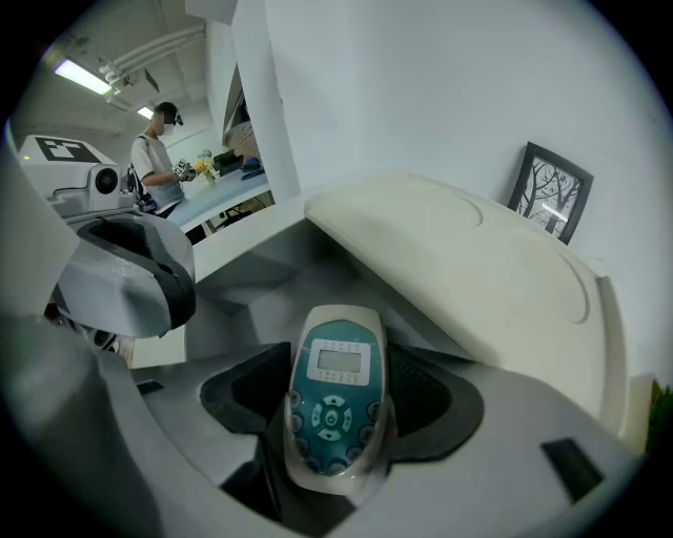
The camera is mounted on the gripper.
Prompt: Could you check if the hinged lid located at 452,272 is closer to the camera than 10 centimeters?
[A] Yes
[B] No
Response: [A]

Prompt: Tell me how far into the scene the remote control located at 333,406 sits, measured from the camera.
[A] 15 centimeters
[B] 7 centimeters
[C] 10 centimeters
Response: [B]

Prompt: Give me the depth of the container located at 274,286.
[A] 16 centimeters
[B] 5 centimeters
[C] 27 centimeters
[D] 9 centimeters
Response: [A]

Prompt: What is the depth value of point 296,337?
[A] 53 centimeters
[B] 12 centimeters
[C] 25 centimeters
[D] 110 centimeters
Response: [B]

